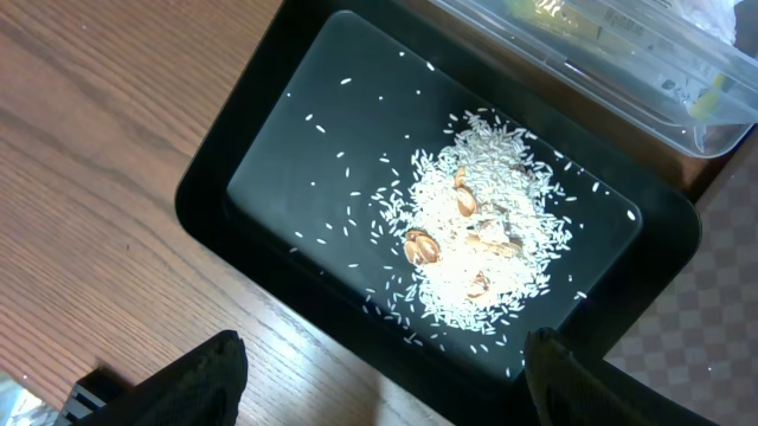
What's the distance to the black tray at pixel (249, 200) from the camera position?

The black tray at pixel (249, 200) appears at a camera distance of 11.1 in.

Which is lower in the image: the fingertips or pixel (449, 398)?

Pixel (449, 398) is lower in the image.

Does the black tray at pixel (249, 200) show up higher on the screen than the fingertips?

Yes.

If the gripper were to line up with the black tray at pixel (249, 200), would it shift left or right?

With respect to the fingers, the black tray at pixel (249, 200) is located on the left.

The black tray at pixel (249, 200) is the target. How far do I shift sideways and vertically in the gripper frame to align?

The in-plane displacement from the gripper axis to the black tray at pixel (249, 200) amounts to 3.8 in left and 1.7 in down.

